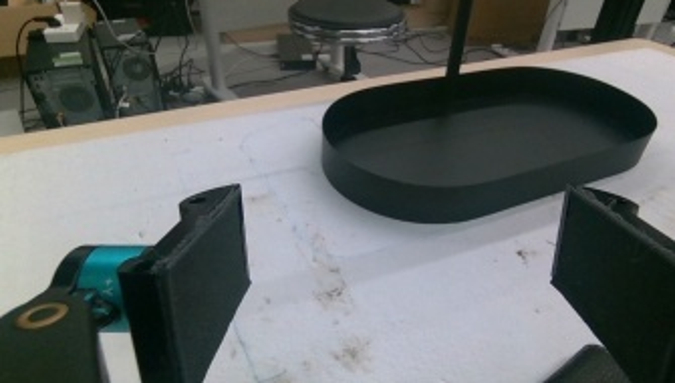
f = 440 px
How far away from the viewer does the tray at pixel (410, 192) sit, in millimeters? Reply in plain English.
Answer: From the viewpoint of this photo, the tray at pixel (410, 192) is 272 millimeters away.
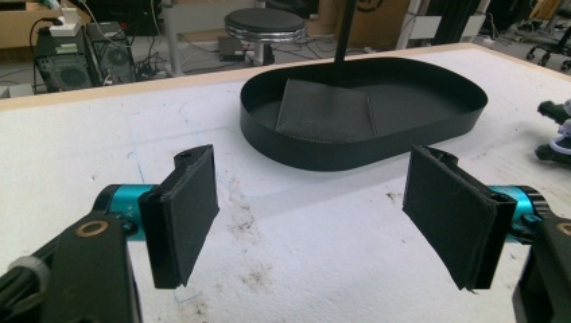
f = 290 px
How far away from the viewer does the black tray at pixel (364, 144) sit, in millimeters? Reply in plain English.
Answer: From the viewpoint of this photo, the black tray at pixel (364, 144) is 244 millimeters away.
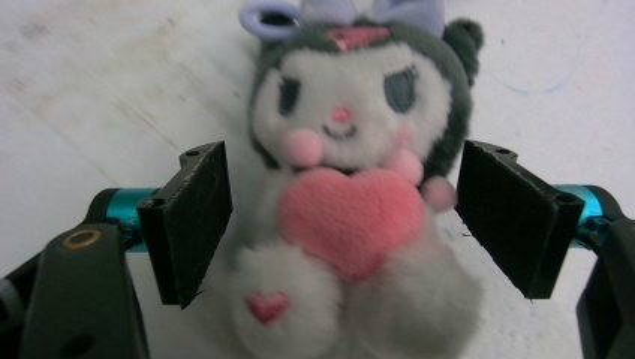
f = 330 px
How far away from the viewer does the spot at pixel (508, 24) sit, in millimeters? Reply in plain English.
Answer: From the viewpoint of this photo, the spot at pixel (508, 24) is 191 millimeters away.
